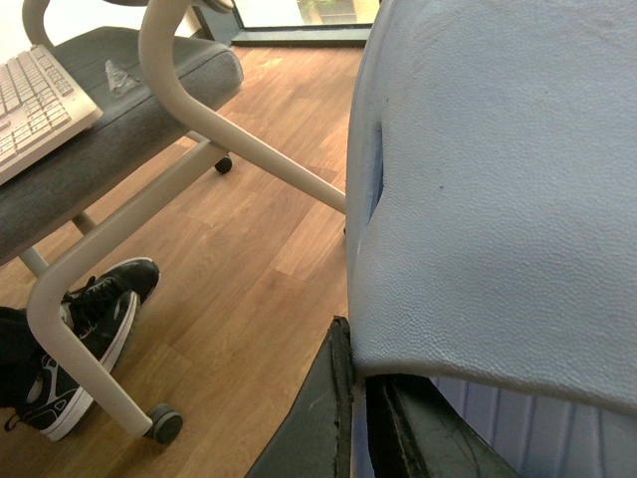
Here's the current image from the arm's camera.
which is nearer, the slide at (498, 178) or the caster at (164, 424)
The slide
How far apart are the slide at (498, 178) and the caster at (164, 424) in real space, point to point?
About 27.9 inches
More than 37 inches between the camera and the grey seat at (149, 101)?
No
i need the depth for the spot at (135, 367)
About 32.2 inches
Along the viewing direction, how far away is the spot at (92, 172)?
About 16.3 inches
